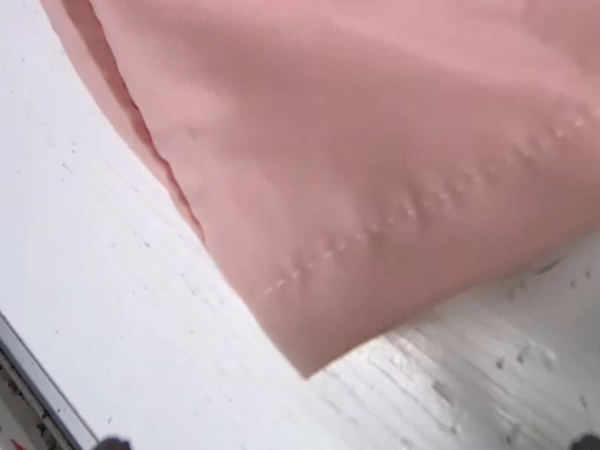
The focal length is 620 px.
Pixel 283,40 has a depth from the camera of 0.14 meters.
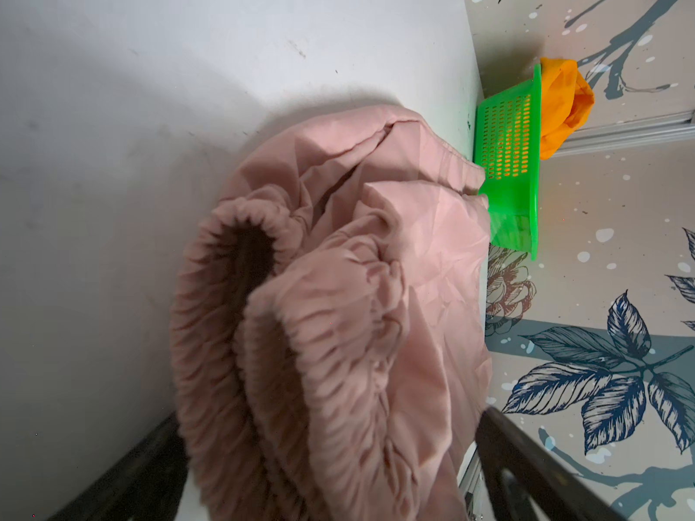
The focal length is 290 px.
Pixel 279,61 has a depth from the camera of 0.12 meters.
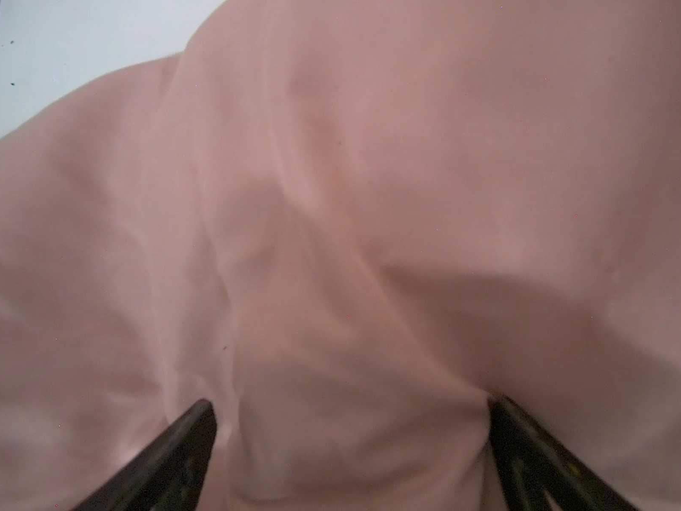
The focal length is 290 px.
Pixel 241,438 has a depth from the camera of 0.10 meters.
